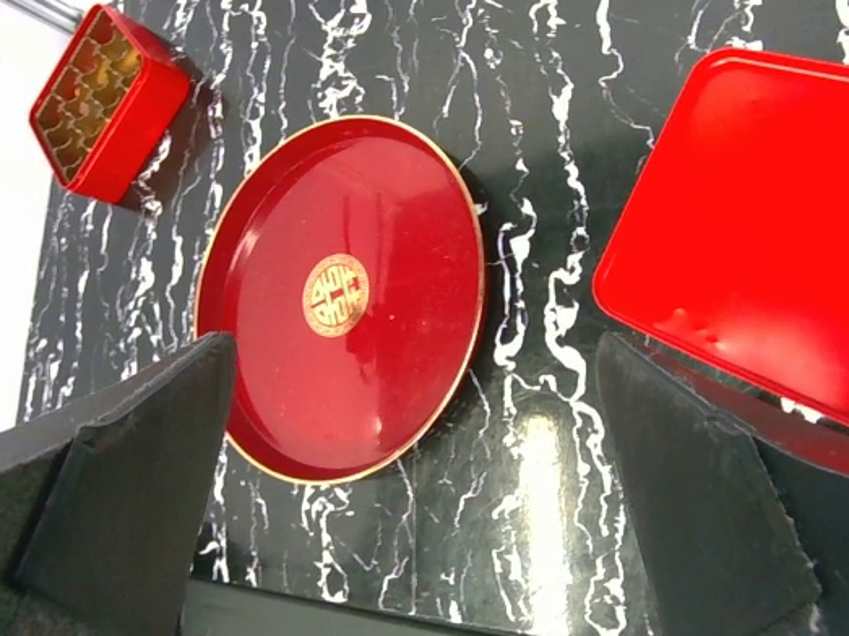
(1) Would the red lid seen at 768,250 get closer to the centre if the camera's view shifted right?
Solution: yes
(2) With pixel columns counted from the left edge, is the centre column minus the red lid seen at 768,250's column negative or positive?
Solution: negative
